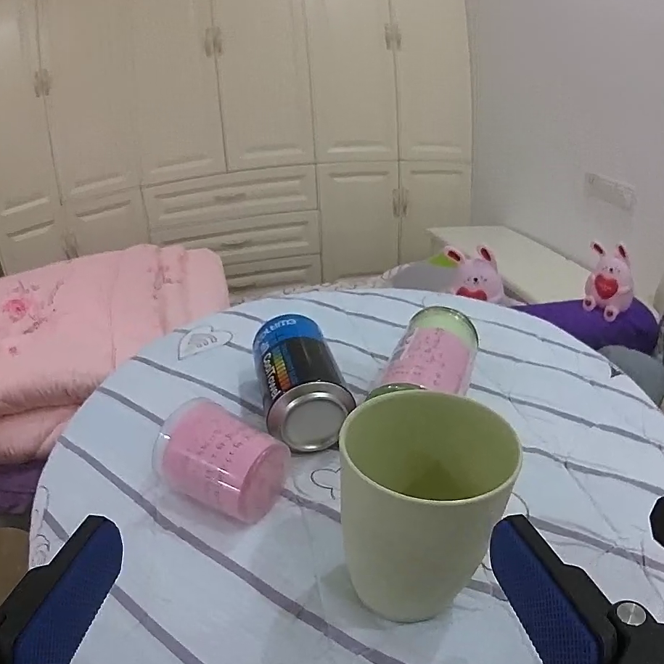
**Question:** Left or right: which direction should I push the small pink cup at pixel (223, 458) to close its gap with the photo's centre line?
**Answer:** right

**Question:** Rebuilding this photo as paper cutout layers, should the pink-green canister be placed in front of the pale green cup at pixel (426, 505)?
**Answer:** no

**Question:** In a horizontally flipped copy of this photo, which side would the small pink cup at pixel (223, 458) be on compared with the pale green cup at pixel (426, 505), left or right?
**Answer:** right

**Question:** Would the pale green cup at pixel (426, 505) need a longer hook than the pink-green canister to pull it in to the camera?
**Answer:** no

